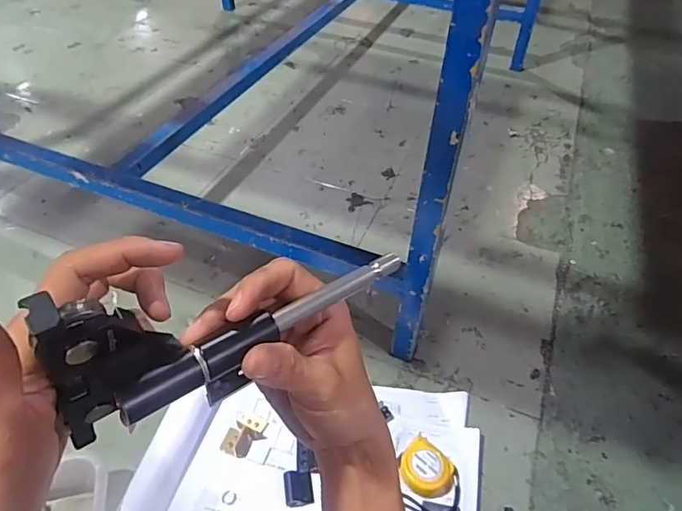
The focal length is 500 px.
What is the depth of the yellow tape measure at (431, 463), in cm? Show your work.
Endpoints: (404, 449), (448, 493)
True size ~ 8.9 cm
Size in pixels = sqrt((448 - 404)**2 + (493 - 449)**2) = 62 px
Distance from the camera = focal length * true size / size in pixels = 500 * 8.9 / 62 = 71.8 cm
